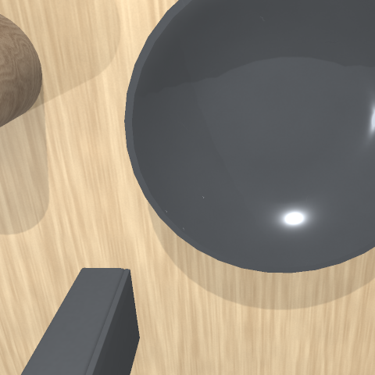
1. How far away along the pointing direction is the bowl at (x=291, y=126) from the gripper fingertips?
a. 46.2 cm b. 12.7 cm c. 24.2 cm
b
